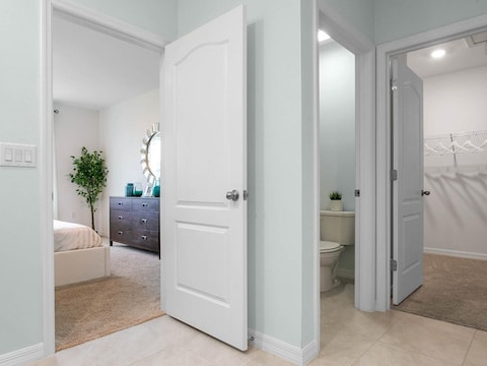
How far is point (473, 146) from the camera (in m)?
4.22
